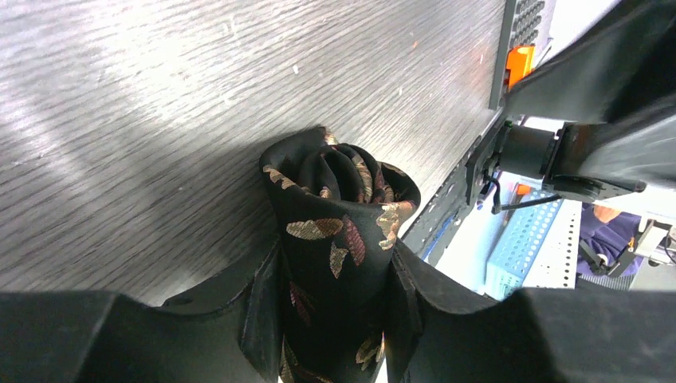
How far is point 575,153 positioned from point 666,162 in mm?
282

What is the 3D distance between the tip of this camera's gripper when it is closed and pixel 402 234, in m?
0.159

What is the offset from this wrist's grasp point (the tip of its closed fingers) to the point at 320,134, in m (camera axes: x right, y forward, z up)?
(-0.005, 0.000, 0.043)

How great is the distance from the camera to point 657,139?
4.82 inches

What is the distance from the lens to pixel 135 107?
9.4 centimetres

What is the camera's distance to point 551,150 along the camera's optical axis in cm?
40.7

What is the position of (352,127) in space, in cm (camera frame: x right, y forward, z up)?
(0.8, 18.3, 3.5)

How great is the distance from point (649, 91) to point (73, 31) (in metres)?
0.240

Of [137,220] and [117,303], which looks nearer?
[117,303]

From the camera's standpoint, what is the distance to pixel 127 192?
9.9 cm

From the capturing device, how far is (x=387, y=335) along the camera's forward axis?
102 millimetres

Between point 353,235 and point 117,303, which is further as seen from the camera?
point 353,235

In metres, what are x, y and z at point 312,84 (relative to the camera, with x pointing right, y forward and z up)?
(-0.011, 0.148, 0.047)

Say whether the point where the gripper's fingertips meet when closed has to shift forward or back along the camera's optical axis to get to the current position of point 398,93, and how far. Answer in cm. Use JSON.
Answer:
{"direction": "forward", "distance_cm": 6.3}

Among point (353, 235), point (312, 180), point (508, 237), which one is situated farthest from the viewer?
point (508, 237)

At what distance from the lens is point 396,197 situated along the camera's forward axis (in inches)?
4.92

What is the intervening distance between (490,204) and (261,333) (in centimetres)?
55.4

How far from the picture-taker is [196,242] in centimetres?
12.3

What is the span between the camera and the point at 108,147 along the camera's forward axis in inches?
3.60

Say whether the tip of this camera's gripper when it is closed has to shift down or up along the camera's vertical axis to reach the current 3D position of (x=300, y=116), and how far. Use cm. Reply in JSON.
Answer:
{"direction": "up", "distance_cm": 5.1}

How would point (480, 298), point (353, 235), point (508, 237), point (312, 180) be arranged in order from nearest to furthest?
point (480, 298) < point (353, 235) < point (312, 180) < point (508, 237)

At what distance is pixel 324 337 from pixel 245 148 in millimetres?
72

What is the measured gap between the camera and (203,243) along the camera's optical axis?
0.126 m

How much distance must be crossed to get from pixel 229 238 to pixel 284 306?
3.9 centimetres

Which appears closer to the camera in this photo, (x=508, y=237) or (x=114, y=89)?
(x=114, y=89)

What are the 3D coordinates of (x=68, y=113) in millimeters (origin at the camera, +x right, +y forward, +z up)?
(-65, 82, 19)

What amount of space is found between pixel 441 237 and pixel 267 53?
306 millimetres
